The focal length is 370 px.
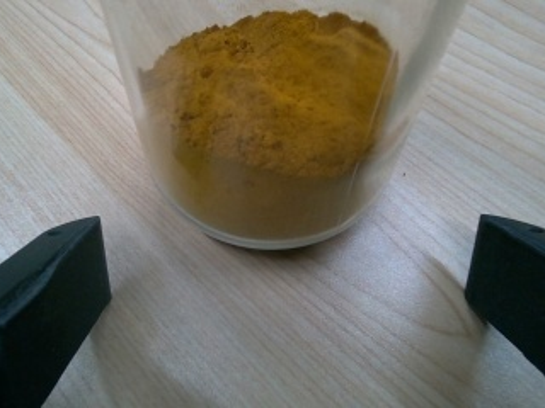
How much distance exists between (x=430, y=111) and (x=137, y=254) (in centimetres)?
11.6

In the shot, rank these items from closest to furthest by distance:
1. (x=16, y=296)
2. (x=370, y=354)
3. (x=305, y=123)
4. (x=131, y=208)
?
(x=16, y=296), (x=305, y=123), (x=370, y=354), (x=131, y=208)

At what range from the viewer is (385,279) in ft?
0.37

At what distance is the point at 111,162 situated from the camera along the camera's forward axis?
13.3 centimetres

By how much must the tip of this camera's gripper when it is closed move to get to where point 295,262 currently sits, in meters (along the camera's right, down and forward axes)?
(0.005, 0.012, 0.003)

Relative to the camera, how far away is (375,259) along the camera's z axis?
116 millimetres

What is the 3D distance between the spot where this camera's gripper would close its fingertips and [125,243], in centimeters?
5.2

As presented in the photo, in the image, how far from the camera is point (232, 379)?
10.2 cm

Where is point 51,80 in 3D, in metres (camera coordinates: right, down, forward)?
(-0.094, -0.053, 0.152)

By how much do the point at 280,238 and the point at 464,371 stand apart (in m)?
0.06

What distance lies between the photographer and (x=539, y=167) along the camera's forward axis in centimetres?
12.8

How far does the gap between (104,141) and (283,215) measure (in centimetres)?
8.2

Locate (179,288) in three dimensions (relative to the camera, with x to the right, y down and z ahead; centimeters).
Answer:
(-2.9, 2.6, 11.3)

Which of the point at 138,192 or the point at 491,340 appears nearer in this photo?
the point at 491,340

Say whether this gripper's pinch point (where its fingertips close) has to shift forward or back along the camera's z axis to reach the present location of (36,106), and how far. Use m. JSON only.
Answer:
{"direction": "forward", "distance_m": 0.033}

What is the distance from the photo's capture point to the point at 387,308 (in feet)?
0.36

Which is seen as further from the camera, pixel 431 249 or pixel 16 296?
pixel 431 249

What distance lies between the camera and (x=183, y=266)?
0.12 metres

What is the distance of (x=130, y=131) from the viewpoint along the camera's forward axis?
0.454 feet

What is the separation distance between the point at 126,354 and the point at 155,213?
4.5 cm

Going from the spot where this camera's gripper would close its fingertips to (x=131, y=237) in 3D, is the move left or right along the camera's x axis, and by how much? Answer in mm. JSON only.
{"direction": "left", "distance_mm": 49}

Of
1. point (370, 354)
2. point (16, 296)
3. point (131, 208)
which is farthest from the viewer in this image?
point (131, 208)

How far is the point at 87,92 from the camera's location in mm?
148

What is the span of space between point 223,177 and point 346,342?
0.191ft

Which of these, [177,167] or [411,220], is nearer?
[177,167]

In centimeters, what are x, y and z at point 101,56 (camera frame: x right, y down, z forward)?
(-7.5, -6.5, 15.7)

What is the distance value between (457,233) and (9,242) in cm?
14.7
